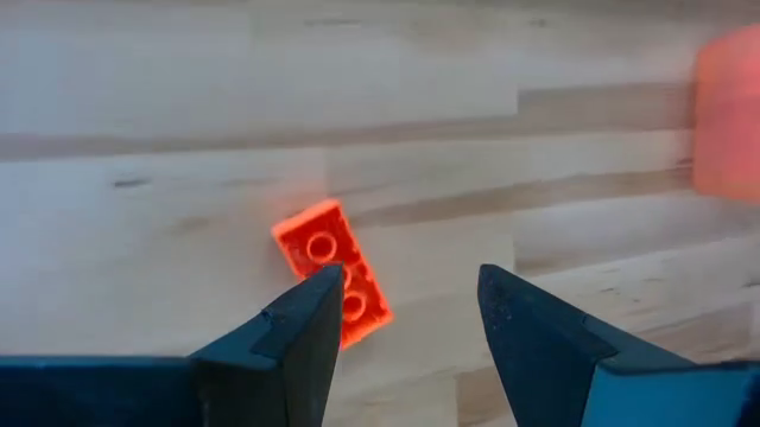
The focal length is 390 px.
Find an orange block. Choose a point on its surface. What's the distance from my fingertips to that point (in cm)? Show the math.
Where the fingertips would meet: pixel (418, 284), depth ≈ 11.0 cm
Orange block: pixel (727, 125), depth ≈ 26.3 cm
Ahead = object depth - fingertip depth = 26.3 - 11.0 = 15.3 cm
Right of the fingertips ≈ 22.8 cm
Down from the fingertips ≈ -8.3 cm
Total distance = √(ahead² + right² + down²) = √(15.3² + 22.8² + (-8.3)²) = 28.7 cm
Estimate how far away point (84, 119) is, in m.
0.16
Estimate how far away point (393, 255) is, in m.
0.21
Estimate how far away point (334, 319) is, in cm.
9.0
